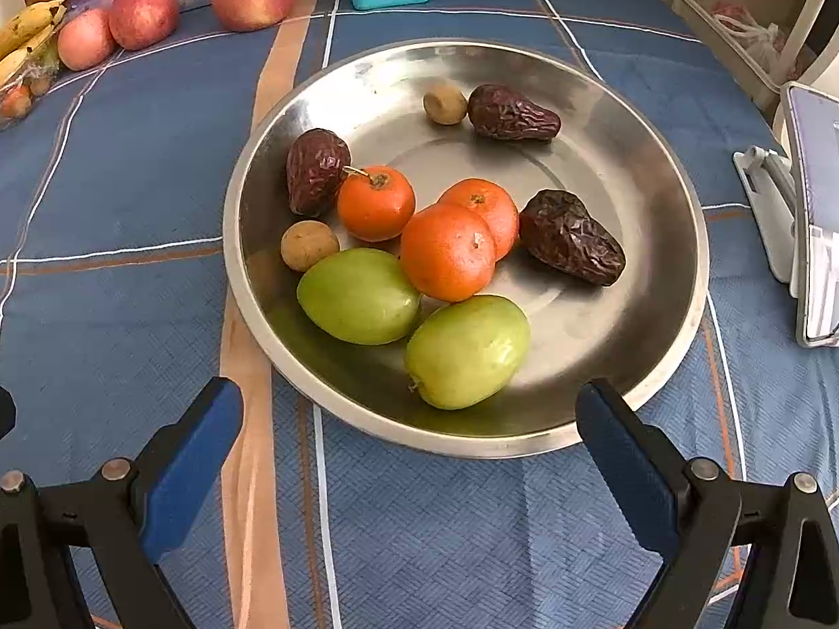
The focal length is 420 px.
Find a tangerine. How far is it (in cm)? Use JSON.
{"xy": [447, 247], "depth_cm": 14.2}
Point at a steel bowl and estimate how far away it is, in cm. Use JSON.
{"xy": [628, 332], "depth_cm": 16.8}
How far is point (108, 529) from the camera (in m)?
0.046
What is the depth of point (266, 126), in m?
0.199
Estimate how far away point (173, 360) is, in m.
0.173
